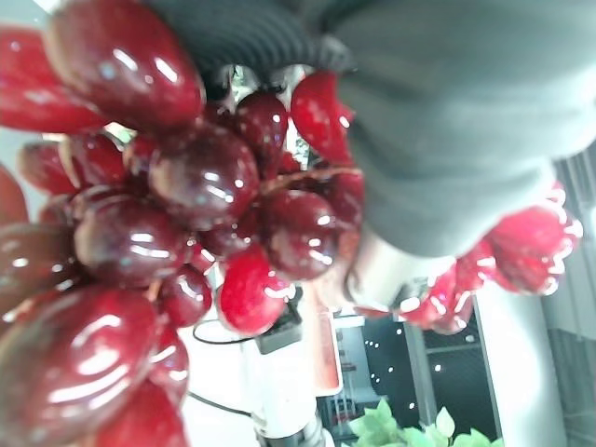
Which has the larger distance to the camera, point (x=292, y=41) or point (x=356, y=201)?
Point (x=356, y=201)
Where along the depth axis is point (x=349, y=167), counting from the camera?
Approx. 0.106 metres
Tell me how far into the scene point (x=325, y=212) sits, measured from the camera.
Approx. 0.087 metres
